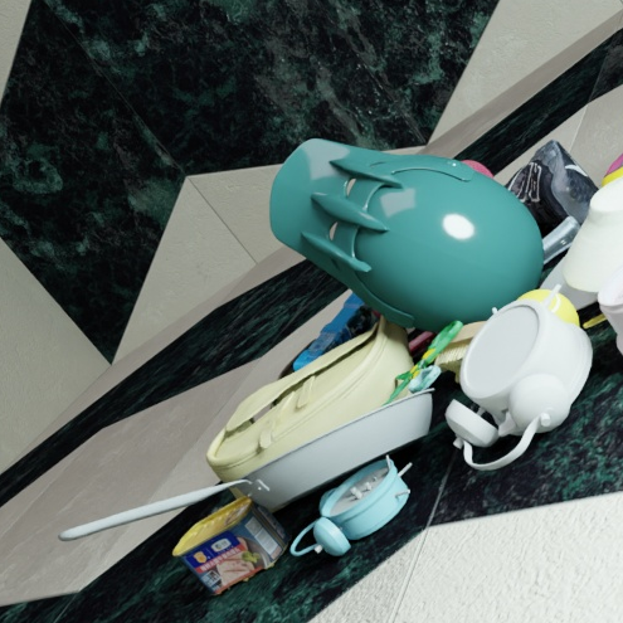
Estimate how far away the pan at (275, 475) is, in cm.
99.7
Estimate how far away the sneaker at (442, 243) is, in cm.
143.7
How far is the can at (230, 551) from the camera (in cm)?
108.9
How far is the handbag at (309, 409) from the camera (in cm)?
122.0
